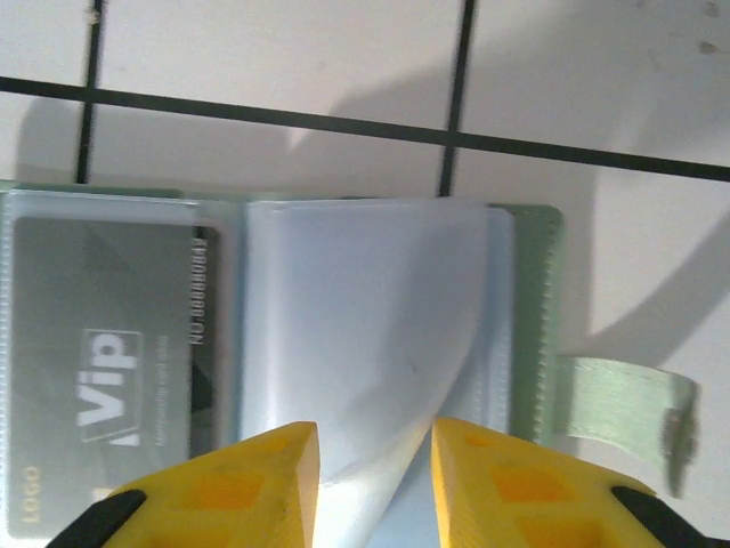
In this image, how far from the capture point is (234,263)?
114 mm

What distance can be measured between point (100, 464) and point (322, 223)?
0.086 meters

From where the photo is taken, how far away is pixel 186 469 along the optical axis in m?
0.070

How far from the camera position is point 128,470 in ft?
0.384

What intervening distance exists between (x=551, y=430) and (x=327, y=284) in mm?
71

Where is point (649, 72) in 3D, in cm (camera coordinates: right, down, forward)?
(7.5, -5.5, 11.8)

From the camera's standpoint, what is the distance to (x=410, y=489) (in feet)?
0.383

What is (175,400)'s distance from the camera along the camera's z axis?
116mm

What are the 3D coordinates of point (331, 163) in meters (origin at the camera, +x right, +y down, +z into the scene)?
(-0.009, -0.031, 0.122)

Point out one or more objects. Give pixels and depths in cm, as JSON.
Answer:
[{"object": "grey VIP card", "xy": [108, 378], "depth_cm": 11.6}]

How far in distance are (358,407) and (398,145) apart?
69mm

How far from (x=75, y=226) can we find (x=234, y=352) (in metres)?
0.052

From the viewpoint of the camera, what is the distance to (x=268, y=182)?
12.2 centimetres

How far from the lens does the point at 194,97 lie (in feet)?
0.400

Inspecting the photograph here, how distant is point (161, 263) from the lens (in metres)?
0.114
